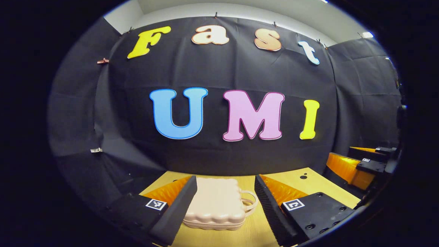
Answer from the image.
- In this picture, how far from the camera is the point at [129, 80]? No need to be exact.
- 61 centimeters, roughly.
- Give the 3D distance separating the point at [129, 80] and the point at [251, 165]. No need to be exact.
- My estimate is 103 centimeters.
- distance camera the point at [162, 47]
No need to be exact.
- Estimated at 59 centimeters.
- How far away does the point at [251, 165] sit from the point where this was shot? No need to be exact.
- Maybe 69 centimeters.
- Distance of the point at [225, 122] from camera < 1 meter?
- yes
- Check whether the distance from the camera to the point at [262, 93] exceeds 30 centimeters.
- yes
